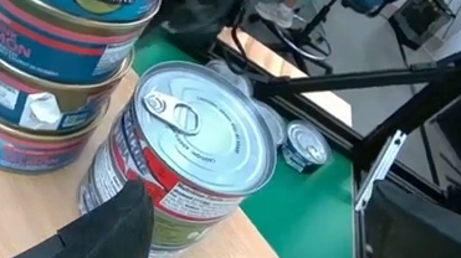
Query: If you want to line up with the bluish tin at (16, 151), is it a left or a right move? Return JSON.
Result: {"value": "left"}
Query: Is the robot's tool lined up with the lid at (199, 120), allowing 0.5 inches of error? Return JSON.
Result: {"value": false}
